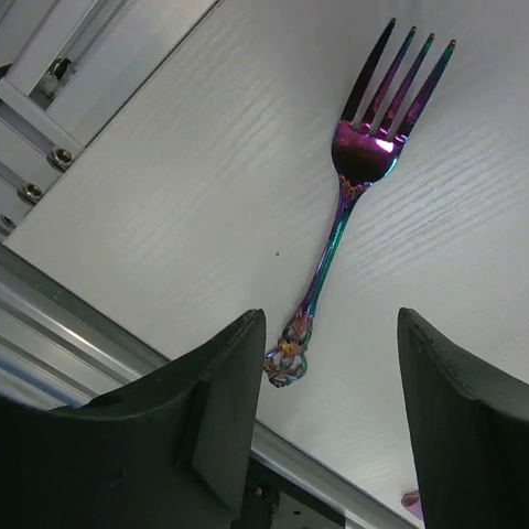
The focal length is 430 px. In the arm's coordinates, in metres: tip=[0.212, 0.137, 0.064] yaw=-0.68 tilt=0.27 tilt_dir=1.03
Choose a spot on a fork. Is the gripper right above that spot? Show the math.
Fork: pixel (367, 149)
Going straight down, the gripper lands at: (335, 241)
Gap right in the image ≈ 0.012 m
Gap up in the image ≈ 0.043 m
Image right, in the arm's axes = (cos(yaw), sin(yaw)) = (cos(-0.68), sin(-0.68)) = (0.778, -0.629)
Image up, in the arm's axes = (-sin(yaw), cos(yaw)) = (0.629, 0.778)
Move = gap right × image right + gap up × image up = 0.012 × (0.778, -0.629) + 0.043 × (0.629, 0.778) = (0.036, 0.026) m
Goal = tip + move = (0.212, 0.137) + (0.036, 0.026) = (0.248, 0.163) m
Distance to move = √(0.036² + 0.026²) = 0.044 m
Lined up (within 0.02 m)? 0.044 ≥ 0.02, so no
